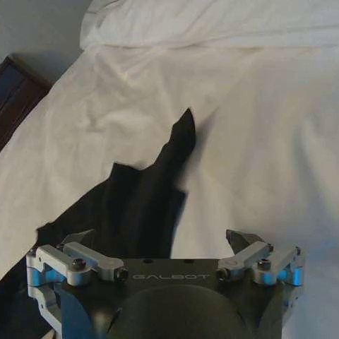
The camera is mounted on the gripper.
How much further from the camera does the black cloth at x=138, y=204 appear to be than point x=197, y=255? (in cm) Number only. 8.3
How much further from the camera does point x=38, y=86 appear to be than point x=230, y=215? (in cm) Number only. 234.1
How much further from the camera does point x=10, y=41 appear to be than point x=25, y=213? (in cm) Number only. 214.2
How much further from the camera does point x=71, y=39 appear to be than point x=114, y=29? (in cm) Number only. 221.6
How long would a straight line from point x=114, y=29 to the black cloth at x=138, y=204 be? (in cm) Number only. 59.7
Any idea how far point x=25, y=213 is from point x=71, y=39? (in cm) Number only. 292.2
